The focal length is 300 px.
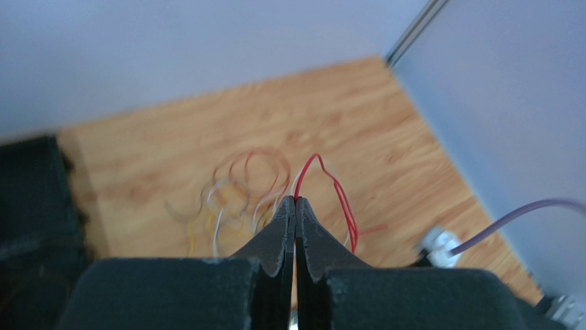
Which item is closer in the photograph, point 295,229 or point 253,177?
point 295,229

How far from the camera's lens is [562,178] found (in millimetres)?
608

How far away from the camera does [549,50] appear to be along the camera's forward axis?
559 millimetres

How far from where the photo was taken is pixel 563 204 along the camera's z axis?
0.622 meters

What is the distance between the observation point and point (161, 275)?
3.2 centimetres

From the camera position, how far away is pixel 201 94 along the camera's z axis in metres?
0.593

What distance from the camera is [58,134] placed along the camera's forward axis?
1.572 ft

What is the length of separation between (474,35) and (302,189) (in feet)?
1.703

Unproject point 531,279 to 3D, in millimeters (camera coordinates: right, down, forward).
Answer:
(532, 253, 667)

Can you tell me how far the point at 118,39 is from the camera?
398 millimetres

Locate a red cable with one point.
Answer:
(331,182)

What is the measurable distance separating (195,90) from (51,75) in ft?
0.734

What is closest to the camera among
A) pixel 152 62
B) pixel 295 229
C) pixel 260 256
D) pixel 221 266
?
pixel 221 266

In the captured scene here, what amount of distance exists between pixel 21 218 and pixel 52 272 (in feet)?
0.298

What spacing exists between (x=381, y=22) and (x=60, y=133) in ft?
2.221

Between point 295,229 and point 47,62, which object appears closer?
point 295,229

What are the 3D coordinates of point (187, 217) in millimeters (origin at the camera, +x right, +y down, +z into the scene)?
(-181, 83, 490)

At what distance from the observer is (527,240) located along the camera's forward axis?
0.709 meters
